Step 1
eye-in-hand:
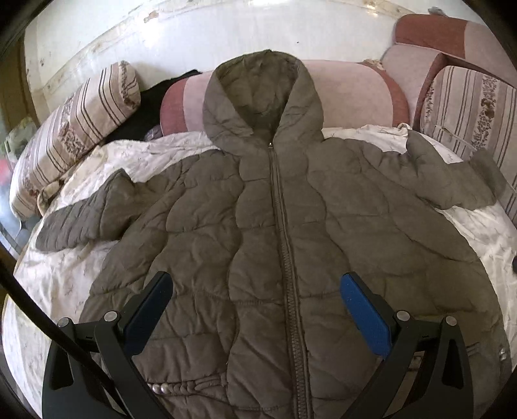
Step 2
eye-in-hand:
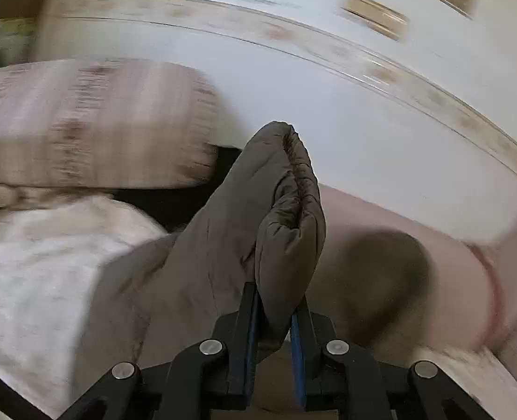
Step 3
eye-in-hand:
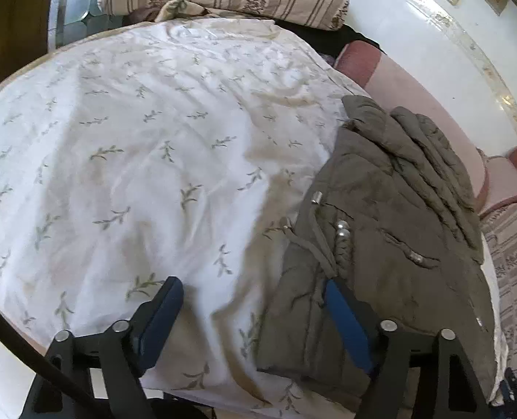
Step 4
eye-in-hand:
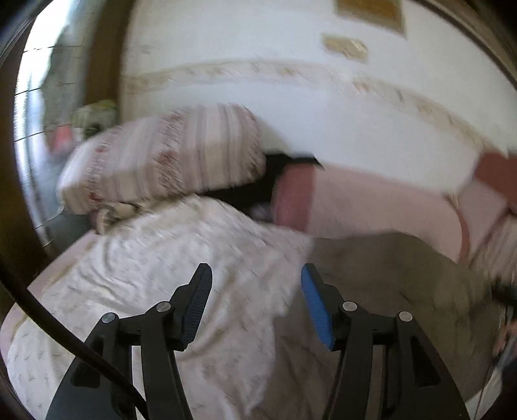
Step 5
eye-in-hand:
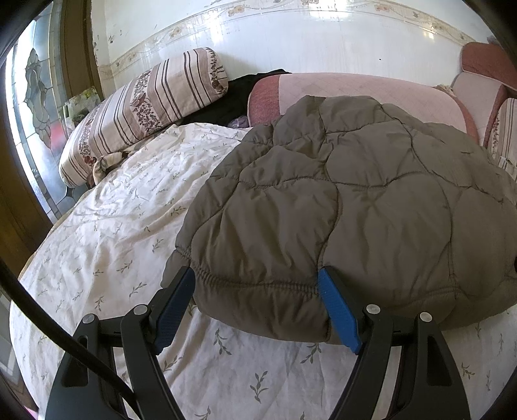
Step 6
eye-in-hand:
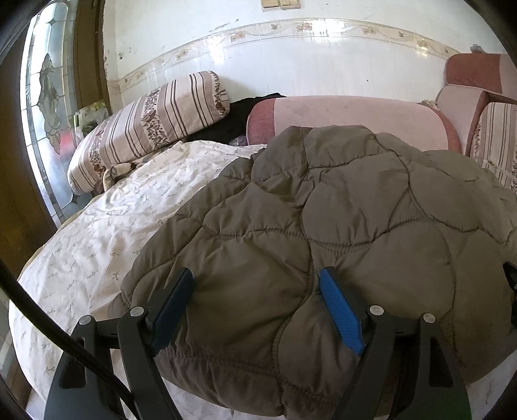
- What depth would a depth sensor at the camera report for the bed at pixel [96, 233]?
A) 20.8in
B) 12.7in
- B)
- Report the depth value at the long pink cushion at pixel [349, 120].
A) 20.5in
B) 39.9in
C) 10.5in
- A)
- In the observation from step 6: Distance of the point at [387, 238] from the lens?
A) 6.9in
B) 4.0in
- B)
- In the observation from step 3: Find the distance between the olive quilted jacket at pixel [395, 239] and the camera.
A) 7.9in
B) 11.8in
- A)
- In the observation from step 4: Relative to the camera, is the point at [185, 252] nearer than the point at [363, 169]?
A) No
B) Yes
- B)
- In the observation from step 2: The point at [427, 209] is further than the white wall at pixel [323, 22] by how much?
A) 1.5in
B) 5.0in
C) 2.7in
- B)
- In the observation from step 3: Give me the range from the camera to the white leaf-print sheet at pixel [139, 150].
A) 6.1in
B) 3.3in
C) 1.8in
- A)
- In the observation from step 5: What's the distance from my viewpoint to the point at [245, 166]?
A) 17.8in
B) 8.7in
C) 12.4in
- B)
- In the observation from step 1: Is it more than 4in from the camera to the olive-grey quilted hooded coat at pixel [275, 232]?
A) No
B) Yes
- B)
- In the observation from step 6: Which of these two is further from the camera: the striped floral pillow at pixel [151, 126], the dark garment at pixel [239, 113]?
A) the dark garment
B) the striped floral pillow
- A)
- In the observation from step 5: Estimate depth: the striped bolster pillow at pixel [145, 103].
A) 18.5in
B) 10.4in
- A)
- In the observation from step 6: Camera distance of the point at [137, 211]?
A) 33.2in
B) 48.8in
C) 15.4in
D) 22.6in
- C)
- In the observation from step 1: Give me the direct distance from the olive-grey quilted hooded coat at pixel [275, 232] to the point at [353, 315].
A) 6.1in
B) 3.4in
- A)
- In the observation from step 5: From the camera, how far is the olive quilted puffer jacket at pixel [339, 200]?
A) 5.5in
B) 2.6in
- A)
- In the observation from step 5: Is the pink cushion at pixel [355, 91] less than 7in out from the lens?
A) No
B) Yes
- A)
